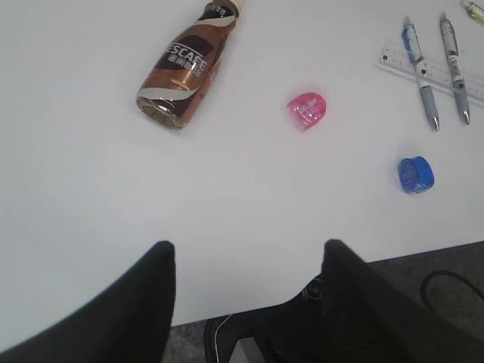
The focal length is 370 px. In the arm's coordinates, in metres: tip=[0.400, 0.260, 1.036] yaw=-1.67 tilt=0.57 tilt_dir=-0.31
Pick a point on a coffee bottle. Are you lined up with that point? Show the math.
Coffee bottle: pixel (186, 66)
Going straight down, the gripper lands at: (208, 249)
Offset right in the picture ≈ -0.029 m
Offset up in the picture ≈ 0.174 m
Picture right, in the arm's axes = (cos(yaw), sin(yaw)) = (cos(-1.67), sin(-1.67)) = (-0.099, -0.995)
Picture up, in the arm's axes = (-sin(yaw), cos(yaw)) = (0.995, -0.099)
Move = offset right × picture right + offset up × picture up = -0.029 × (-0.099, -0.995) + 0.174 × (0.995, -0.099) = (0.176, 0.012) m
Target = tip + move = (0.400, 0.260) + (0.176, 0.012) = (0.576, 0.272) m
Length of the move = √(0.176² + 0.012²) = 0.176 m
Lined up (within 0.02 m)? 0.176 ≥ 0.02, so no
